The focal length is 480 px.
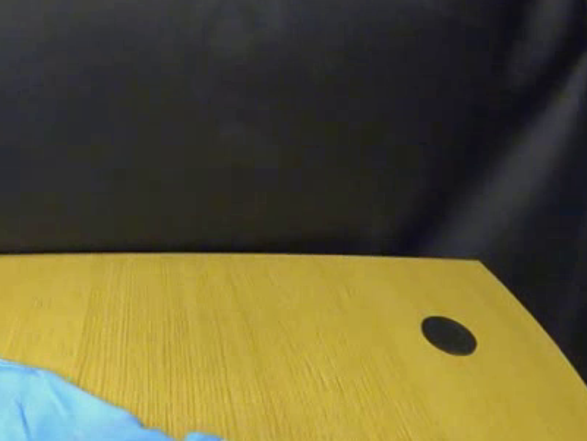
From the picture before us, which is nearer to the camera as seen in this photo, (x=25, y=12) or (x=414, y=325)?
(x=25, y=12)

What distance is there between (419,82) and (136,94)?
285mm

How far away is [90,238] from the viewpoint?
426 mm

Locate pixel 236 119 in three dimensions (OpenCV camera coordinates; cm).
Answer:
(-4.5, -10.3, 41.9)

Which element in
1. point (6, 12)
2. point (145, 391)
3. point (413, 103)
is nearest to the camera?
point (145, 391)

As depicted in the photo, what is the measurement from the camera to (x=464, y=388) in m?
0.344

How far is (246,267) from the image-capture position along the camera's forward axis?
0.461 meters

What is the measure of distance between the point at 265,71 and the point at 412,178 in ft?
0.673

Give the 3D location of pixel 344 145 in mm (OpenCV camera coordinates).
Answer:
(56, -83, 467)

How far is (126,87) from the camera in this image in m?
0.373

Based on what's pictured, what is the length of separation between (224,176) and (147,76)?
0.126 metres

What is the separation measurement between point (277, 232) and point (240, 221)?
0.138 feet

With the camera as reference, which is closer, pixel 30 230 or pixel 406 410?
pixel 406 410

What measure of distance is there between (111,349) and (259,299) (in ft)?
0.478

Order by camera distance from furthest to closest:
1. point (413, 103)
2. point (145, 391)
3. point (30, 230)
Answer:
1. point (413, 103)
2. point (30, 230)
3. point (145, 391)

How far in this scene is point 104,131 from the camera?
1.256ft

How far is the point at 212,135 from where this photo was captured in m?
0.419

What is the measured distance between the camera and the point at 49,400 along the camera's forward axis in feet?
0.804

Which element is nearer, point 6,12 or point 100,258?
point 6,12

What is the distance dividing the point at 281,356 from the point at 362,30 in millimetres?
340

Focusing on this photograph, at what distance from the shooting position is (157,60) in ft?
1.224

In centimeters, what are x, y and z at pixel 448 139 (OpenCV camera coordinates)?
(18.6, -10.6, 50.7)

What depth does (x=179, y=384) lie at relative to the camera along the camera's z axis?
29.0cm
